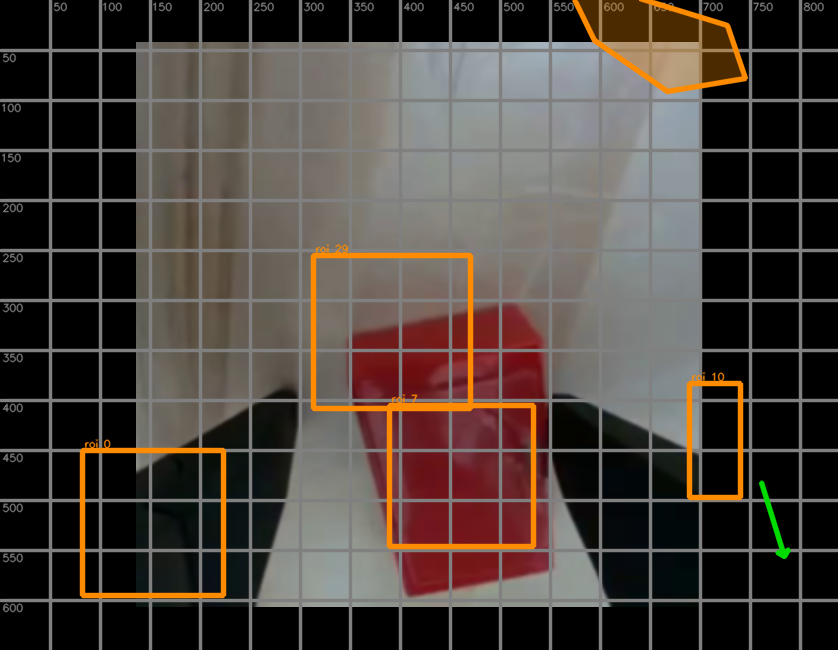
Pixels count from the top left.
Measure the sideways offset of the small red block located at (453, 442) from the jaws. Right 0.5 cm.
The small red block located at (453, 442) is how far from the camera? 10.2 cm.
